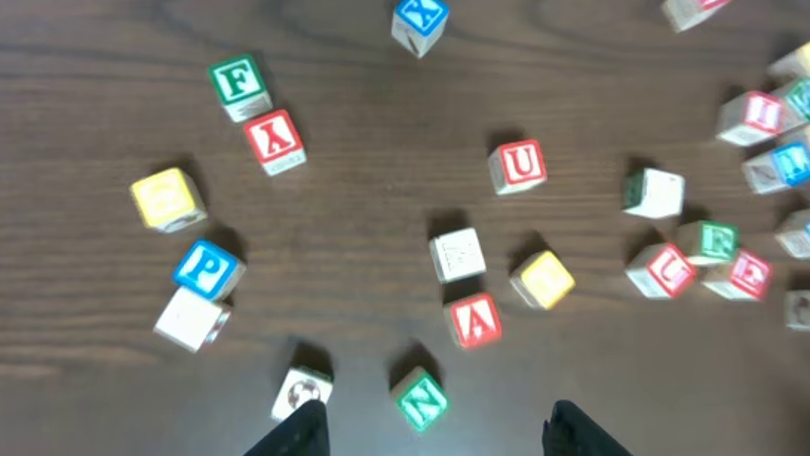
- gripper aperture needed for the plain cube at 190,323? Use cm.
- The plain cube at 190,323: about 3.4 centimeters.
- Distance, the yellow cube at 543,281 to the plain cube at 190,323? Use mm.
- ~234 millimeters
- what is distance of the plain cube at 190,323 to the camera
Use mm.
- It's about 301 millimeters away.
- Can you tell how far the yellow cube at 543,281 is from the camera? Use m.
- The depth is 0.340 meters.
